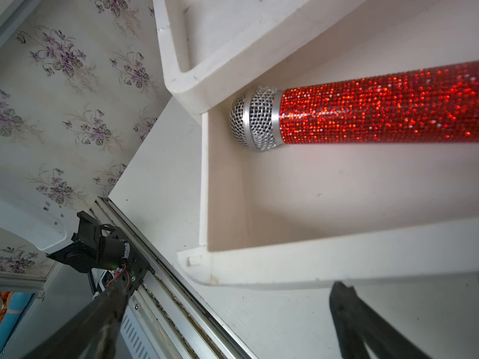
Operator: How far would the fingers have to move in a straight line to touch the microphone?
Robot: 14.0 centimeters
